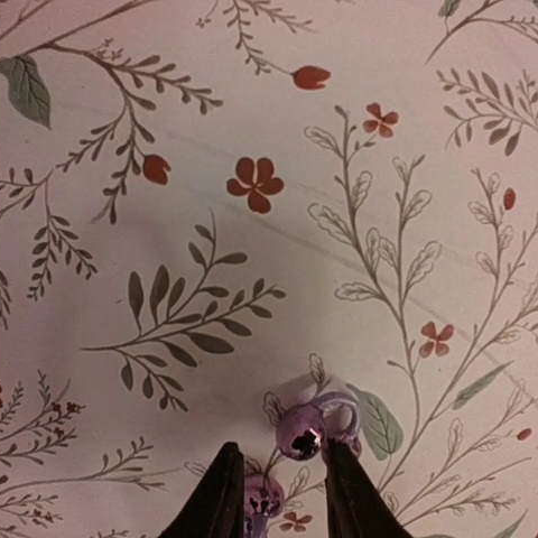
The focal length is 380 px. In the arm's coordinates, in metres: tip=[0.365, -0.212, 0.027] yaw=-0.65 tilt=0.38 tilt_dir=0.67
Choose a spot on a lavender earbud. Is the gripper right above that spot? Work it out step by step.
Lavender earbud: pixel (302, 432)
Spot straight below the gripper: (278, 416)
Gap right in the picture ≈ 0.007 m
Gap up in the picture ≈ -0.004 m
Picture right, in the arm's axes = (cos(yaw), sin(yaw)) = (cos(-0.65), sin(-0.65)) = (0.796, -0.605)
Picture up, in the arm's axes = (-sin(yaw), cos(yaw)) = (0.605, 0.796)
Move = gap right × picture right + gap up × picture up = 0.007 × (0.796, -0.605) + (-0.004) × (0.605, 0.796) = (0.003, -0.007) m
Goal = tip + move = (0.365, -0.212) + (0.003, -0.007) = (0.368, -0.219) m
Length of the move = √(0.003² + (-0.007)²) = 0.008 m
Lined up (within 0.02 m)? 0.008 < 0.02, so yes
